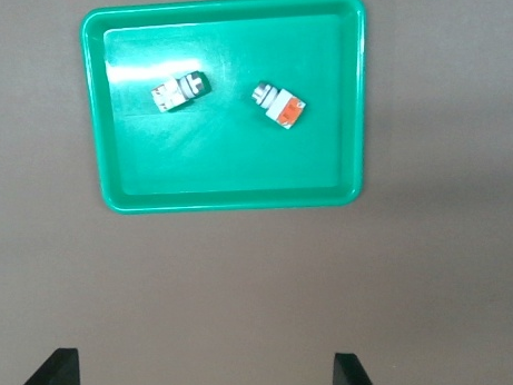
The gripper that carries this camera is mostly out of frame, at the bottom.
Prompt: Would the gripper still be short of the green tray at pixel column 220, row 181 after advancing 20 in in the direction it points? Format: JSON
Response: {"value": false}

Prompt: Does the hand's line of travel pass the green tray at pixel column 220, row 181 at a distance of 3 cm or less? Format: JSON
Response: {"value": false}

